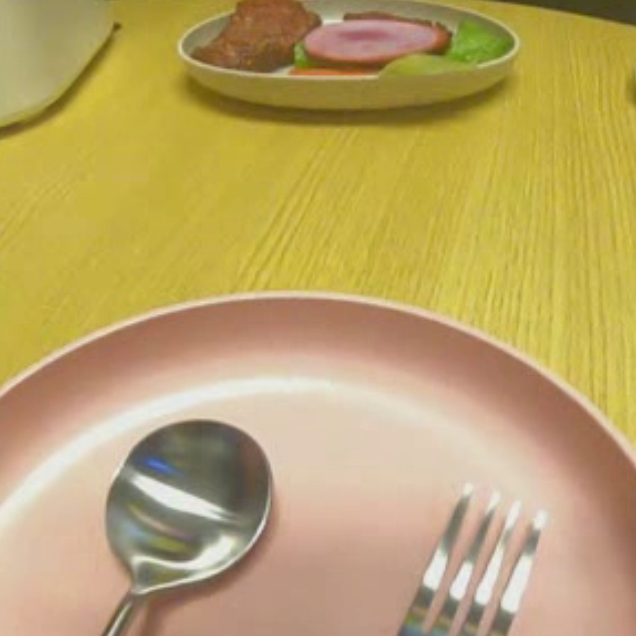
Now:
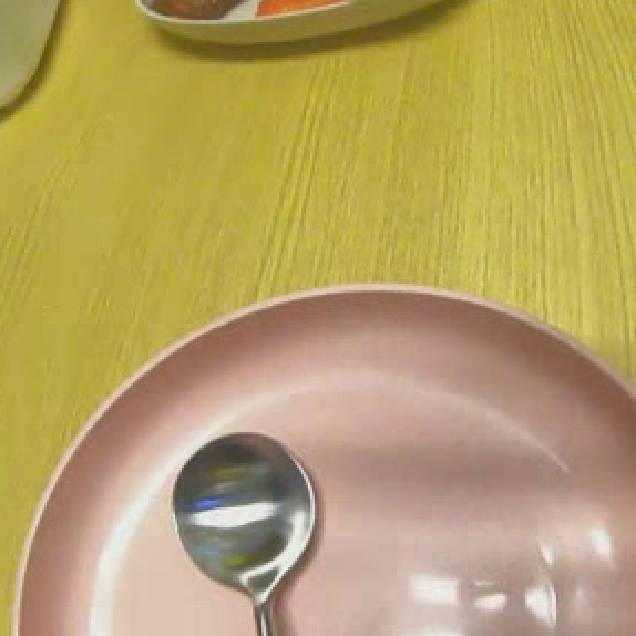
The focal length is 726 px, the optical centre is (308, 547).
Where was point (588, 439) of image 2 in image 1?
[562, 478]
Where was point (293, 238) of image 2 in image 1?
[271, 270]
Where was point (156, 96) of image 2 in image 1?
[166, 137]
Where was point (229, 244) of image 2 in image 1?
[205, 266]
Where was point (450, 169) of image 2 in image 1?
[440, 238]
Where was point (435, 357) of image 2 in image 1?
[402, 383]
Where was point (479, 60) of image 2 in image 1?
[484, 157]
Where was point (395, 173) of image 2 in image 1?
[385, 233]
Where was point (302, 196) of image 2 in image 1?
[289, 237]
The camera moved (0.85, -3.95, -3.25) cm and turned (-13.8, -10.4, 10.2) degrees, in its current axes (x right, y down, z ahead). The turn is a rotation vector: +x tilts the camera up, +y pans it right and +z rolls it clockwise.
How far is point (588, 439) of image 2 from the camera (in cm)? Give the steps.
Match in image 1: (562, 478)
Lens distortion: too large to triangulate
Estimated depth ≈ 18.5 cm
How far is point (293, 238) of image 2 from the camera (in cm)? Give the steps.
Match in image 1: (271, 270)
Lens distortion: too large to triangulate
Estimated depth ≈ 24.5 cm
